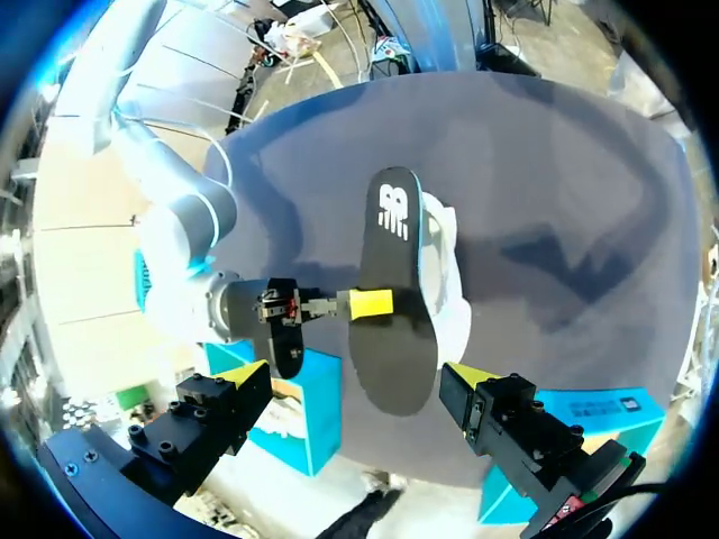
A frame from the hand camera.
- real distance the spot at x=460, y=230 to the spot at x=246, y=211: 0.553m
- farther from camera (the spot at x=299, y=385 vs the spot at x=474, y=418): the spot at x=299, y=385
- sensor-to-spot at x=282, y=125 distance: 0.533m
- the spot at x=520, y=308 depth estimate: 0.338m
- the spot at x=246, y=211 camera depth: 0.608m
- the spot at x=460, y=230 range from camera: 0.378m
- lens-to-spot at x=328, y=166 distance: 0.481m
